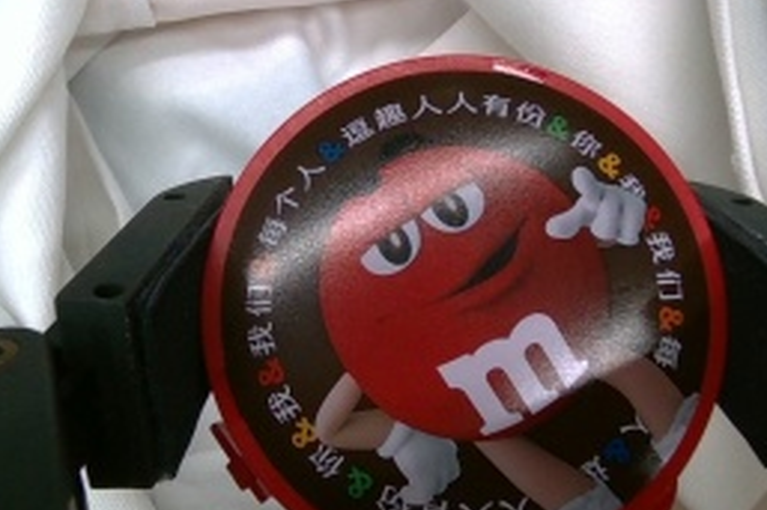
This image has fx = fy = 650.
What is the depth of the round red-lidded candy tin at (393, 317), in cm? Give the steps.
Actual span ≈ 5.7 cm
Edge pixels: (204, 317), (723, 317)
Apparent span = 723 − 204 = 519 px
Distance = focal length × actual span / apparent span = 650 × 5.7 / 519 = 7.1 cm
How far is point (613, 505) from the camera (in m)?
0.066
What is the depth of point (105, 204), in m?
0.192
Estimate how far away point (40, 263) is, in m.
0.158
